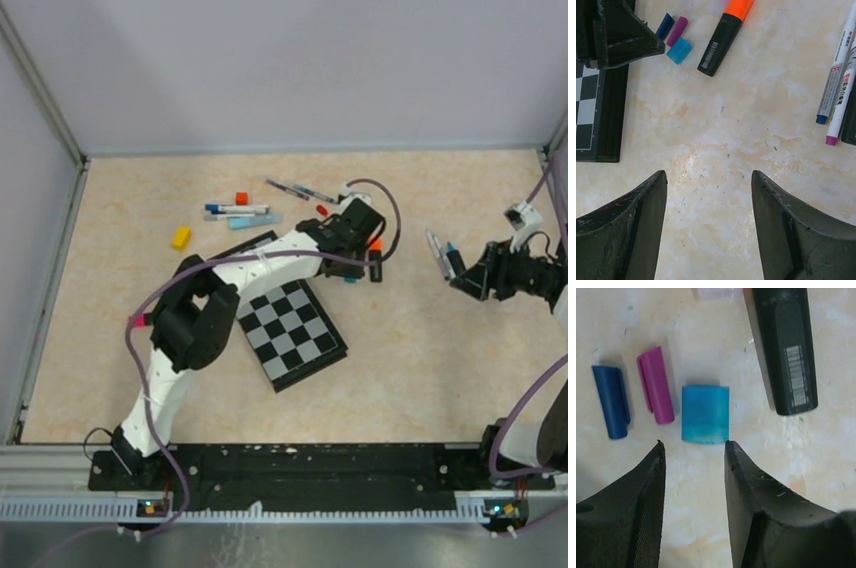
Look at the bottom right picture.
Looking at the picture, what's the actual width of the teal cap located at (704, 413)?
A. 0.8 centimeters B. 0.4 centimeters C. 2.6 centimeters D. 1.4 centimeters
C
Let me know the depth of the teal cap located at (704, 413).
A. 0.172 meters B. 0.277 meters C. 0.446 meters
A
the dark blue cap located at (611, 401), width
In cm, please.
1.4 centimeters
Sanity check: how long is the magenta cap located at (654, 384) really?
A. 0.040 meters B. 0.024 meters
A
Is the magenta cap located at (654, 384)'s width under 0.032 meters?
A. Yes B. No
A
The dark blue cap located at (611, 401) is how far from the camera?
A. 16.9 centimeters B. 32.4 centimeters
A
